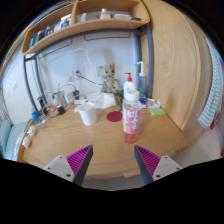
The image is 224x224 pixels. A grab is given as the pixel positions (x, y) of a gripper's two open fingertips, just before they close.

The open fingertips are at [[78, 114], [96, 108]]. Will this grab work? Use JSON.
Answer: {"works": true}

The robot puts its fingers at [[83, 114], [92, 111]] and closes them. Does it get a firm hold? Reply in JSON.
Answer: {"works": false, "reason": "too_narrow"}

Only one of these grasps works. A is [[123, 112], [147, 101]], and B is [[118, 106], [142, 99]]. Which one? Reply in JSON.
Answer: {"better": "B", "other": "slips"}

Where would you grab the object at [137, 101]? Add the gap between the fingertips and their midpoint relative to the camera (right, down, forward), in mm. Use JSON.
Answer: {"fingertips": [[120, 107], [142, 98]], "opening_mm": 83, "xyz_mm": [56, -25, 238]}

